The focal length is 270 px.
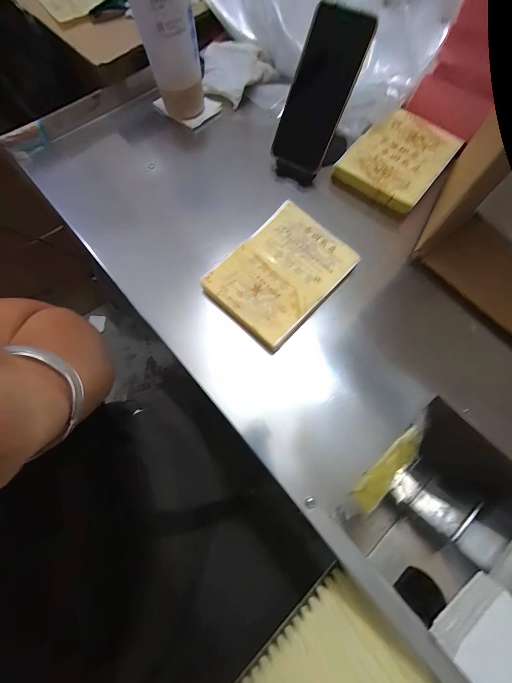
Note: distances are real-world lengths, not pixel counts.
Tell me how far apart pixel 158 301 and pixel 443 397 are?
666 millimetres

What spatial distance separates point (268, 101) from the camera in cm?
45.0

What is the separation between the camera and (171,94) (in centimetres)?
41.8

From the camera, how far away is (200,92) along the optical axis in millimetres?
423

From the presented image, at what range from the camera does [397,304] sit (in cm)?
42.0

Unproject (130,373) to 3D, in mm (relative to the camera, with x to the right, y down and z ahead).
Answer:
(-484, 125, 1033)

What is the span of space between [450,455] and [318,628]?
11.65 inches

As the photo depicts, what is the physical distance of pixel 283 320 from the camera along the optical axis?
0.31m

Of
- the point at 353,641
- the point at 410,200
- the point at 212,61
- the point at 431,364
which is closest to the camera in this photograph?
the point at 353,641

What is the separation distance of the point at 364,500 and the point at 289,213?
35.4 centimetres

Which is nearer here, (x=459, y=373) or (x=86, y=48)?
(x=459, y=373)

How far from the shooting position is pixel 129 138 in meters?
0.49

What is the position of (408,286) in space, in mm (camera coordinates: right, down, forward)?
(225, -81, 396)

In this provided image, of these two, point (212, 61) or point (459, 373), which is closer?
point (459, 373)

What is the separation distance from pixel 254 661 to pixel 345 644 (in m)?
0.10

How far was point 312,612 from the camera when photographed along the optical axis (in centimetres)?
31.1

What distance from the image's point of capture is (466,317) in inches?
14.68

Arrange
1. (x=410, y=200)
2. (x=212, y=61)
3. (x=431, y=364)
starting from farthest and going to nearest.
(x=212, y=61) → (x=431, y=364) → (x=410, y=200)

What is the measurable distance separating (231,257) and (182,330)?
19.35 inches

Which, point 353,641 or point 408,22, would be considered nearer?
point 353,641

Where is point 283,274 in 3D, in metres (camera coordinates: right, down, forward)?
(0.033, -0.082, 0.328)

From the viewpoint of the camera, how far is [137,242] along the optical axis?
0.62 metres

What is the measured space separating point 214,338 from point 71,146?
48.9cm
